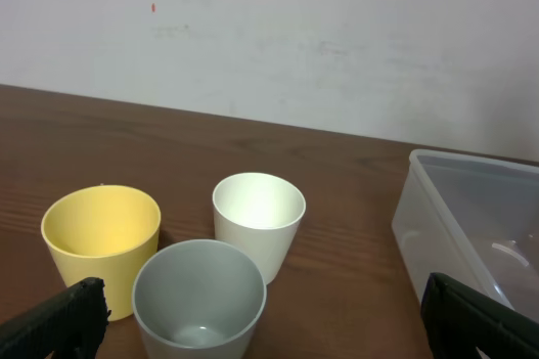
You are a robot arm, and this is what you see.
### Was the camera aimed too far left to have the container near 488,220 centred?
yes

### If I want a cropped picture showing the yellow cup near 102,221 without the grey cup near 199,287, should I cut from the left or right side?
right

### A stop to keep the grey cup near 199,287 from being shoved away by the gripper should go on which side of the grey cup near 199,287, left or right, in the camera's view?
left

